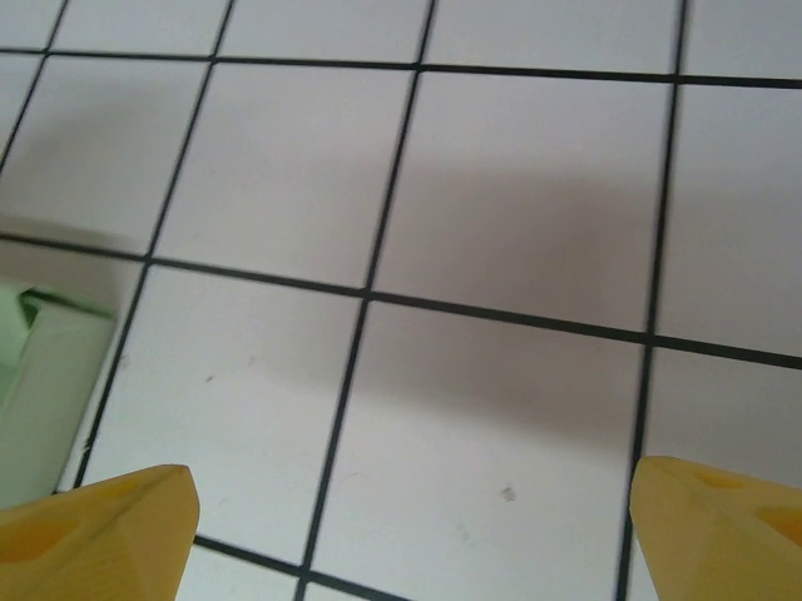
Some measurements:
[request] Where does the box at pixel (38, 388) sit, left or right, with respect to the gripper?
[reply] The box at pixel (38, 388)? left.
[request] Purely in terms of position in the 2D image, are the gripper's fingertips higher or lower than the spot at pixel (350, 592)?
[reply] The gripper's fingertips are higher in the 2D image.
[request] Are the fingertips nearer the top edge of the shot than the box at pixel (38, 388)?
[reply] No.
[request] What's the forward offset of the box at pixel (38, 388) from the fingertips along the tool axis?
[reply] About 3.4 inches along the axis.
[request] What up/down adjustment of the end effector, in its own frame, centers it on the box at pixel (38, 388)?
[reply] It's 1.6 inches down.
